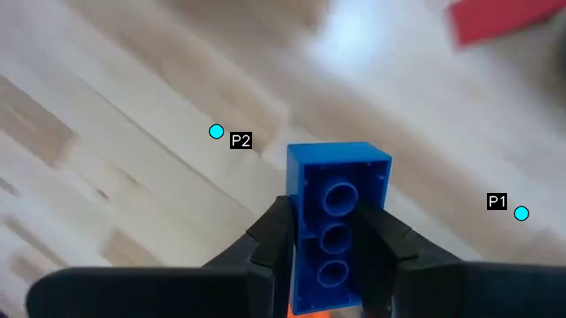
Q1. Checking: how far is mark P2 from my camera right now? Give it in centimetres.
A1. 23.1 centimeters

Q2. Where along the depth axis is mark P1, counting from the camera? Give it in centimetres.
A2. 20.3 centimeters

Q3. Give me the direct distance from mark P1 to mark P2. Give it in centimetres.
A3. 23.5 centimeters

